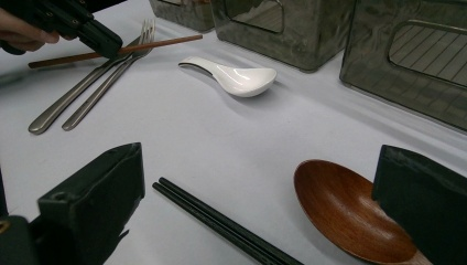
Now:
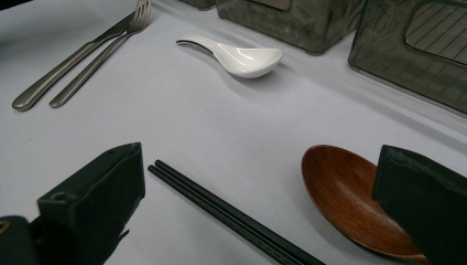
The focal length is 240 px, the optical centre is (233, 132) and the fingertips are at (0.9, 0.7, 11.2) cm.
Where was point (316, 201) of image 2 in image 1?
[308, 213]
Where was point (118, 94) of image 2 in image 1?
[124, 116]
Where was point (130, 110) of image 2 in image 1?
[136, 131]
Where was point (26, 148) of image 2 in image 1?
[41, 169]
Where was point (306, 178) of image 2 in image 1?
[299, 191]
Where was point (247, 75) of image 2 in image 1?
[244, 94]
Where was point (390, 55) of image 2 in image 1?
[378, 72]
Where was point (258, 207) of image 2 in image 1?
[255, 219]
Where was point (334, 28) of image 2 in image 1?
[325, 46]
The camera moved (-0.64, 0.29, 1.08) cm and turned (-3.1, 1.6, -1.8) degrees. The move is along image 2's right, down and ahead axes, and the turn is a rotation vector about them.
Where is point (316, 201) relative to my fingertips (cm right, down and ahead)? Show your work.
Match in image 1: (308, 213)
Lens distortion: small
Corrected for the turn = (308, 213) rotated by (3.1, -1.6, 1.8) degrees = (297, 200)
Disparity in x = 297 - 316 = -19 px
Pixels from centre = 297 - 233 = 64 px
Depth = (focal length × move right - pixels from centre × move ahead) / disparity = (240 × (-0.64) - 64 × 1.08) / (-19) = (-153.6 - 69.12) / (-19) = -222.72 / (-19) = 11.7 cm
Right of the camera = (x - centre x) × depth / focal length = (316 - 233) × 11.7 / 240 = 4.0 cm
Down from the camera = (y - centre y) × depth / focal length = (201 - 132) × 11.7 / 240 = 3.4 cm
Offset = (right, down, depth) - fingertips = (4.0, 3.4, 11.7) - (0.9, 0.7, 11.2) = (3.1, 2.7, 0.5) cm
Would the fingertips close on that exact spot? no
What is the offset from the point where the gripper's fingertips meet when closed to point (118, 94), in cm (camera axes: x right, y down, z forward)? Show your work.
Match in image 1: (124, 116)
Lens distortion: small
Corrected for the turn = (124, 116) rotated by (3.1, -1.6, 1.8) degrees = (116, 99)
Disparity in y = 99 - 94 = 5 px, too small to triangulate
Depth ≈ 21.7 cm
Right of the camera = (x - centre x) × depth / focal length = (118 - 233) × 21.7 / 240 = -10.4 cm
Down from the camera = (y - centre y) × depth / focal length = (94 - 132) × 21.7 / 240 = -3.4 cm
Offset = (right, down, depth) - fingertips = (-10.4, -3.4, 21.7) - (0.9, 0.7, 11.2) = (-11.3, -4.1, 10.5) cm
Would the fingertips close on that exact spot? no
